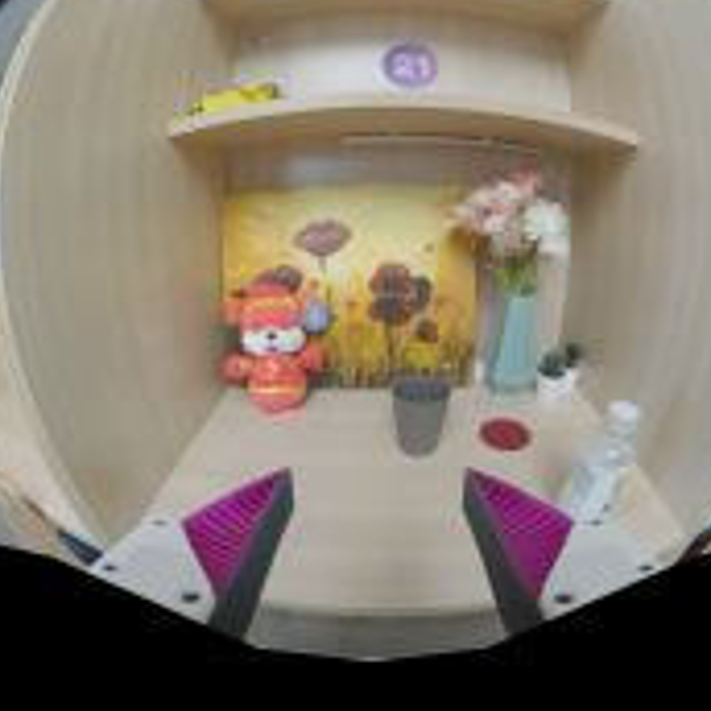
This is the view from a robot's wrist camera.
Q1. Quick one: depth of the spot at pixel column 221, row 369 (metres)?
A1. About 0.711 m

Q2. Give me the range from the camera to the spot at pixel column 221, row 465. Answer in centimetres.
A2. About 52.7 cm

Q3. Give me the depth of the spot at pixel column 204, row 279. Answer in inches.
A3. About 24.5 in

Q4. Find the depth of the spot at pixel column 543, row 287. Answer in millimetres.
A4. About 719 mm

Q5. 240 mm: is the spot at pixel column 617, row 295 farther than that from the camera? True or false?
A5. True

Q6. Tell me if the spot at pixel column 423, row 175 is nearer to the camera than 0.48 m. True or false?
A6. False

